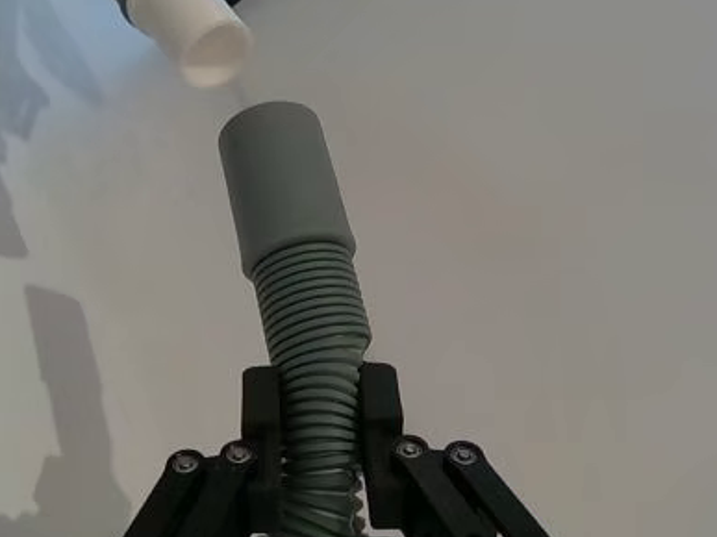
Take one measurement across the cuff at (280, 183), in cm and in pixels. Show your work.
True size: about 2.8 cm
Edges: (229, 195), (333, 171)
Size in the image = sqrt((333 - 229)^2 + (195 - 171)^2) = 107 px
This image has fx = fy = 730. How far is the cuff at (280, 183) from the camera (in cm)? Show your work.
Depth = focal length * true size / size in the image = 730 * 2.8 / 107 = 19.1 cm
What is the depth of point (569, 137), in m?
0.878
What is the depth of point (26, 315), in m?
0.303
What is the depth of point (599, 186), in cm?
81.7
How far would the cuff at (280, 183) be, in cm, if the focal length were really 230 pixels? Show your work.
Depth = focal length * true size / size in the image = 230 * 2.8 / 107 = 6.0 cm
